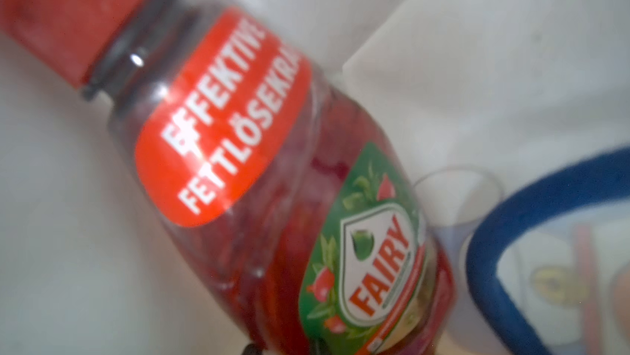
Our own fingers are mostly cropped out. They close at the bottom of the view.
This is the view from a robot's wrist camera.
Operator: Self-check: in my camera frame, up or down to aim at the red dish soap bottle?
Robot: Up.
